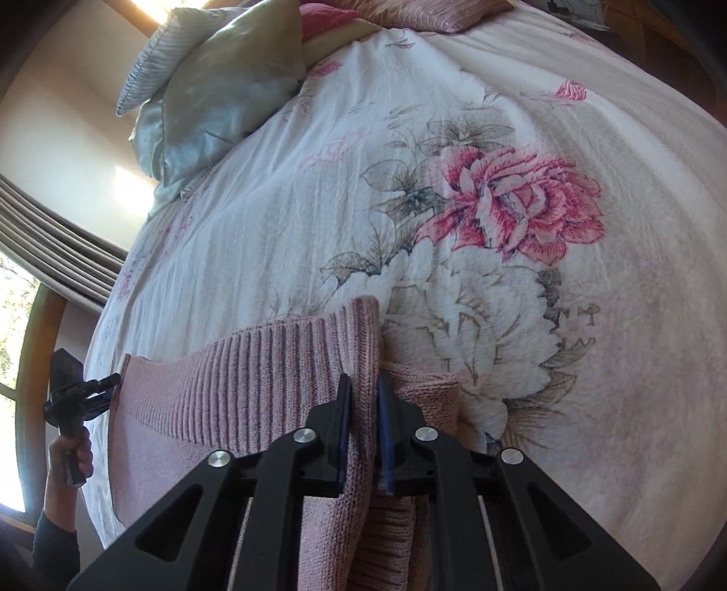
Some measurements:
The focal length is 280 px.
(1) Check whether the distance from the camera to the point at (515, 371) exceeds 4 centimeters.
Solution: Yes.
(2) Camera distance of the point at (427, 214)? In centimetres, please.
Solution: 17.0 centimeters.
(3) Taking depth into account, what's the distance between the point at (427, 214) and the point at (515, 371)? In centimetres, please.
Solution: 11.1 centimeters.
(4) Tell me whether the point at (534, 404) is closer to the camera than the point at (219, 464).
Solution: No.
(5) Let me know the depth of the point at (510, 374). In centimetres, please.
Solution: 11.2 centimeters.
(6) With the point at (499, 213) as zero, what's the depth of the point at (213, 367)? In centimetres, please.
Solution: 3.8 centimeters.
